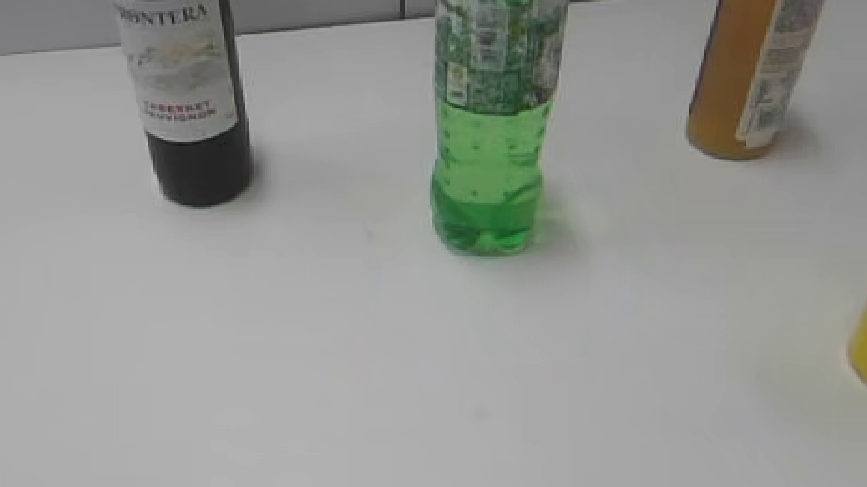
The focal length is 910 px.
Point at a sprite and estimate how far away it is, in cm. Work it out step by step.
Pixel: (497, 66)
Endpoints: (436, 79), (556, 81)
Apparent size = sqrt((556 - 436)^2 + (81 - 79)^2) = 120 px
Actual size ≈ 5.3 cm
Depth = focal length * actual size / apparent size = 910 * 5.3 / 120 = 40.2 cm
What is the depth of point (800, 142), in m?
0.55
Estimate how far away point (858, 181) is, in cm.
52.4
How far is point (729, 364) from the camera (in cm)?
43.0
